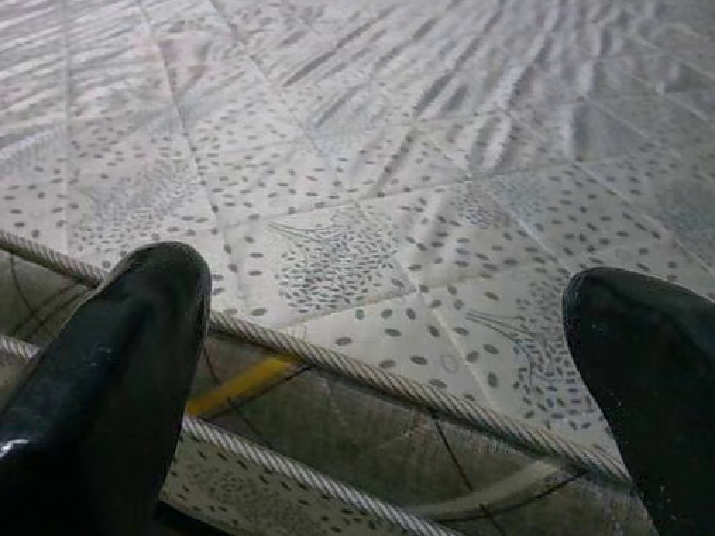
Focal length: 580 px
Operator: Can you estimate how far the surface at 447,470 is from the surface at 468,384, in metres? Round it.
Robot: 0.04 m
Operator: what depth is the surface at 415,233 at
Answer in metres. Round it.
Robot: 0.39 m
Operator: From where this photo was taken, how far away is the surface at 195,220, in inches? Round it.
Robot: 15 in
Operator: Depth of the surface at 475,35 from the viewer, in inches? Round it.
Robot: 27 in
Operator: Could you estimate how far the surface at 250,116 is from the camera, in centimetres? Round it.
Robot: 51 cm
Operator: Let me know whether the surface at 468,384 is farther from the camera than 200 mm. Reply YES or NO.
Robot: YES
